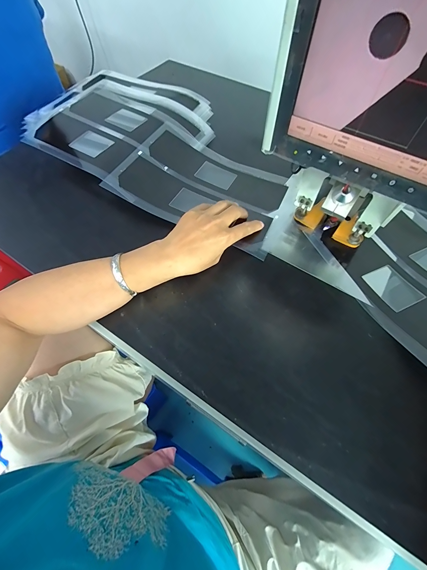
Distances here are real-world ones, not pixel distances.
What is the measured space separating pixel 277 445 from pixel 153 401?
0.826 meters

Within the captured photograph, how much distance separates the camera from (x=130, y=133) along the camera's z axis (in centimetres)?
47.1

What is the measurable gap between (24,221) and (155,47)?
1.381 meters

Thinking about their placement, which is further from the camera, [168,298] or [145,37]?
[145,37]

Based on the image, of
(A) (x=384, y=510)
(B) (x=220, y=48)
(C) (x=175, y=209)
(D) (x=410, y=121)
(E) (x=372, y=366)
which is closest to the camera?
(D) (x=410, y=121)

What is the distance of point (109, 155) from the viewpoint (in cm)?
44.3

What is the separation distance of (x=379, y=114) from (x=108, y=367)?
50.0cm

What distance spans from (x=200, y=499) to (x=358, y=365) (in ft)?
1.121

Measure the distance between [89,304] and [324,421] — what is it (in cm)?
30.9

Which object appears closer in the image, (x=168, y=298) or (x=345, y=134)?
(x=345, y=134)

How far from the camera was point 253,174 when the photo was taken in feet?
1.609

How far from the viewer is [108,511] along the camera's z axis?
0.274m

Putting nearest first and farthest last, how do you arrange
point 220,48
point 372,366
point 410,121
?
1. point 410,121
2. point 372,366
3. point 220,48

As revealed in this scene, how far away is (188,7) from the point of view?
3.636 feet

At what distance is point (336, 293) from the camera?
36.6 centimetres

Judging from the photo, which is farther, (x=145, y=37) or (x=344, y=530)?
(x=145, y=37)

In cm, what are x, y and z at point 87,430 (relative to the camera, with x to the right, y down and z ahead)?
(-20.2, 23.3, 41.0)

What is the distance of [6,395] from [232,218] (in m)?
0.350

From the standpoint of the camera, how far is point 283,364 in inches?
12.46

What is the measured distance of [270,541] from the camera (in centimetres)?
42.0

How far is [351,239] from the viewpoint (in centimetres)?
40.5

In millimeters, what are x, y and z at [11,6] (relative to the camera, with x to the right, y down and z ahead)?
(-460, -632, 580)

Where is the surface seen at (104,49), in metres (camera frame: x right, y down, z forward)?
(-0.536, -1.159, 1.256)
